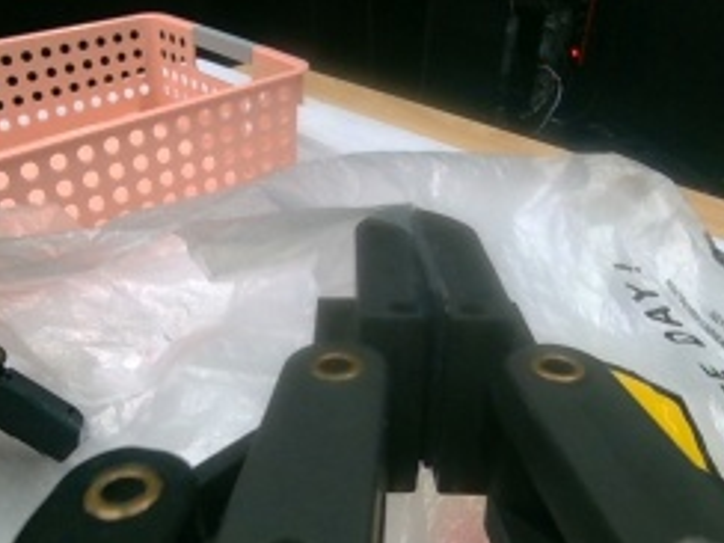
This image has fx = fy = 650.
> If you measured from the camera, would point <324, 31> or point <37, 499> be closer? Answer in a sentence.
Of point <324, 31> and point <37, 499>, nearest the camera position is point <37, 499>.
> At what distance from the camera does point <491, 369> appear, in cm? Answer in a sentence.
Point <491, 369> sits 7.8 centimeters from the camera.
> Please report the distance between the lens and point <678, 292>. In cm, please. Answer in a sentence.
The range from the camera to point <678, 292> is 31.7 centimeters.
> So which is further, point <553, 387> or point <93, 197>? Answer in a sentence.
Between point <93, 197> and point <553, 387>, the one that lies farther from the camera is point <93, 197>.
